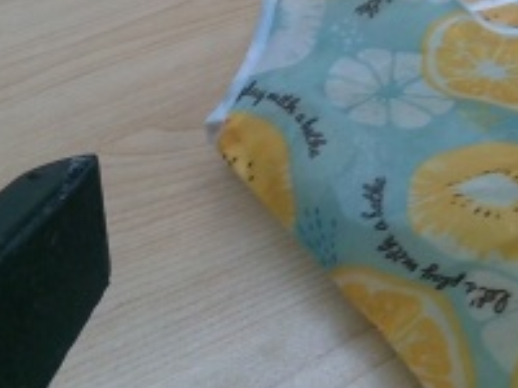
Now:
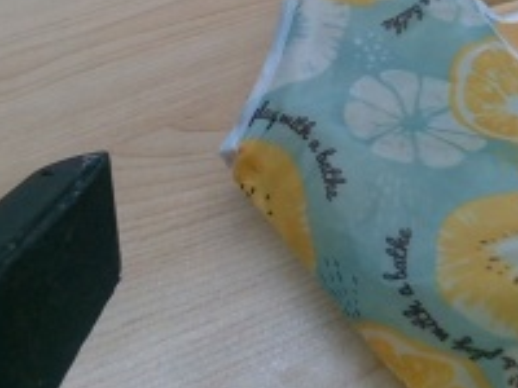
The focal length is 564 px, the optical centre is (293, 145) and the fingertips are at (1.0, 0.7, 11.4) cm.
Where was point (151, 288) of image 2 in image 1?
[138, 274]
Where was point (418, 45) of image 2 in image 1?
[390, 25]
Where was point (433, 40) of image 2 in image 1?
[404, 19]
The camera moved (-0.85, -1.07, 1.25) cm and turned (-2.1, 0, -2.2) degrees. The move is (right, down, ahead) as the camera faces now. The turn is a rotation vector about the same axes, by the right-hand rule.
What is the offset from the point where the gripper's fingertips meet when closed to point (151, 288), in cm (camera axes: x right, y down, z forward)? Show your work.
Match in image 1: (138, 274)
Lens distortion: small
Without the rotation = (138, 274) rotated by (2.1, 0, 2.2) degrees = (135, 246)
Parallax in y = 246 - 288 = -42 px
Pixels from centre = 246 - 145 = 101 px
Depth = (focal length * move down - pixels from centre * move ahead) / parallax = (564 * (-1.07) - 101 * 1.25) / (-42) = (-603.48 - 126.25) / (-42) = -729.73 / (-42) = 17.4 cm
Right of the camera = (x - centre x) * depth / focal length = (151 - 293) * 17.4 / 564 = -4.4 cm
Down from the camera = (y - centre y) * depth / focal length = (288 - 145) * 17.4 / 564 = 4.4 cm
Offset = (right, down, depth) - fingertips = (-4.4, 4.4, 17.4) - (1.0, 0.7, 11.4) = (-5.4, 3.7, 6.0) cm
Between the fingers? no
